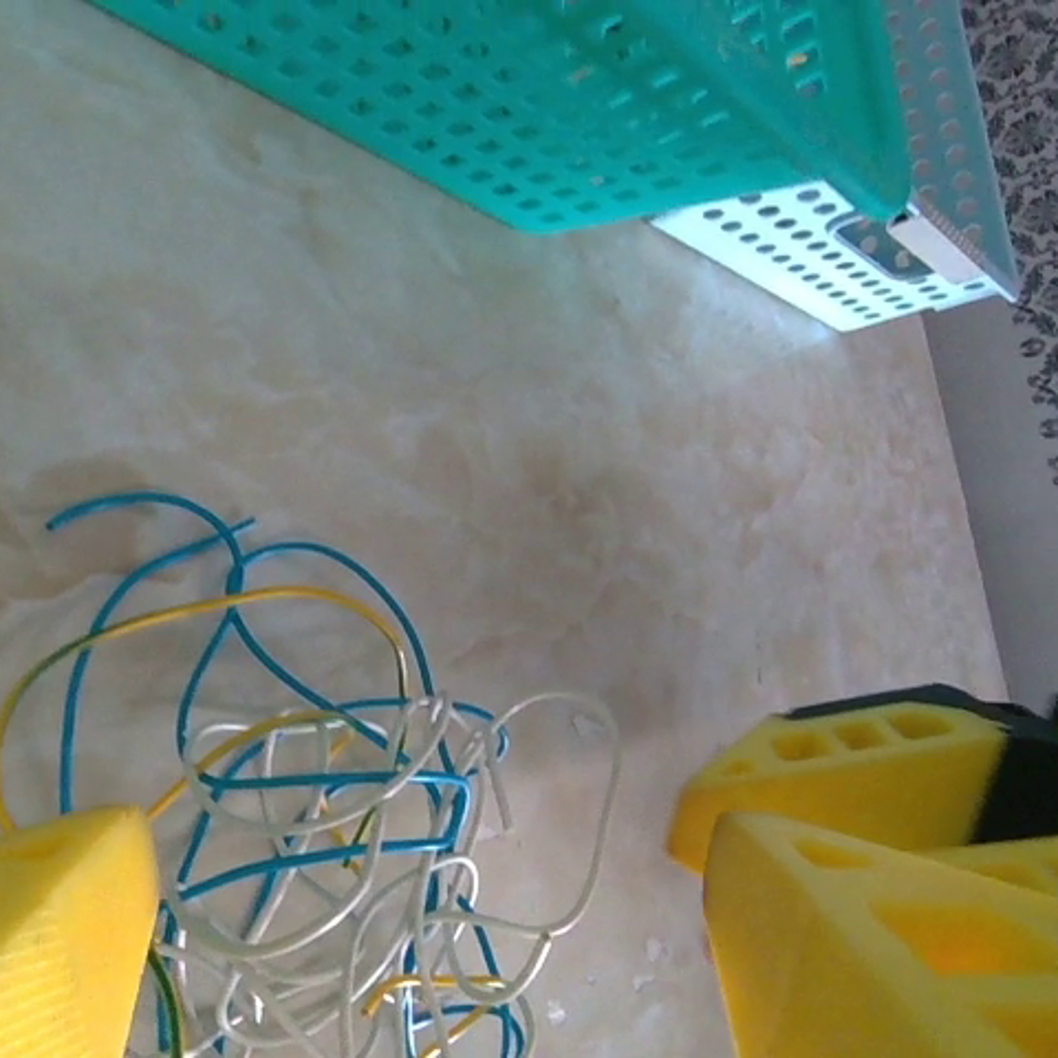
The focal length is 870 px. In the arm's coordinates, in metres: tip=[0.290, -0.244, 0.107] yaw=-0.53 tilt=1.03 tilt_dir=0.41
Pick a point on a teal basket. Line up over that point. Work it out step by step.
Teal basket: at (558, 115)
Spot straight below the gripper: (77, 834)
Offset right in the image ≈ 0.070 m
Offset up in the image ≈ 0.165 m
Image right, in the arm's axes = (cos(yaw), sin(yaw)) = (cos(-0.53), sin(-0.53)) = (0.863, -0.506)
Image up, in the arm's axes = (-sin(yaw), cos(yaw)) = (0.506, 0.863)
Move = offset right · image right + offset up · image up = 0.070 · (0.863, -0.506) + 0.165 · (0.506, 0.863) = (0.144, 0.107) m
Goal = tip + move = (0.290, -0.244) + (0.144, 0.107) = (0.434, -0.137) m
Distance to move = √(0.144² + 0.107²) = 0.179 m
Lined up already (within 0.02 m)? 0.179 ≥ 0.02, so no
